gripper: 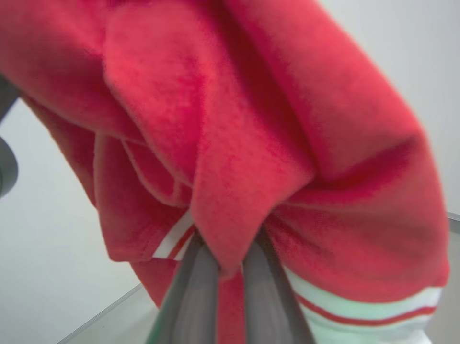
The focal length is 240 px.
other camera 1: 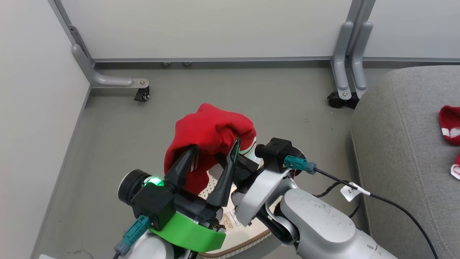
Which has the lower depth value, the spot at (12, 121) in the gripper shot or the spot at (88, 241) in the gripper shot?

The spot at (12, 121) in the gripper shot.

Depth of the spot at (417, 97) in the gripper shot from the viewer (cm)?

Approx. 58.4 cm.

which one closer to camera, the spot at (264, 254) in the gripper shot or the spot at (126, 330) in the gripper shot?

The spot at (264, 254) in the gripper shot.

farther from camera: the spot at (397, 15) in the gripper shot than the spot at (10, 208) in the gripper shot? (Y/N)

Y.

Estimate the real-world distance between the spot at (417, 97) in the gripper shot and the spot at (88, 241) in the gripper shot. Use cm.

Approx. 90.1 cm.

